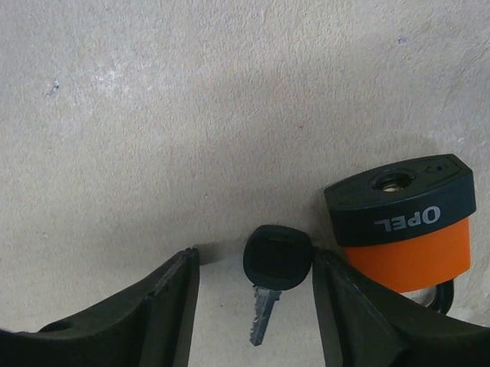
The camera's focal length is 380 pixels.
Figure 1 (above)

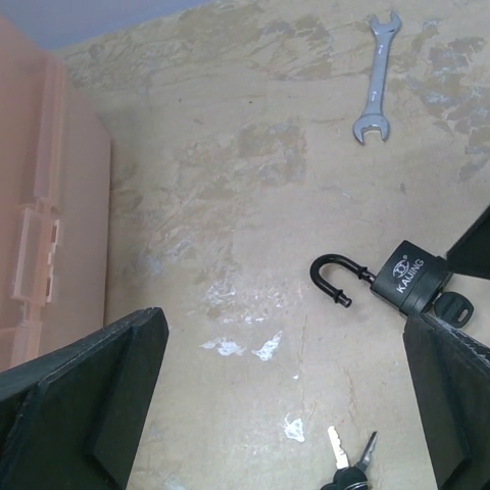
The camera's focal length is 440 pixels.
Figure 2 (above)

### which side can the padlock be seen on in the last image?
right

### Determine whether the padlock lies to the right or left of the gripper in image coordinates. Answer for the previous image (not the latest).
right

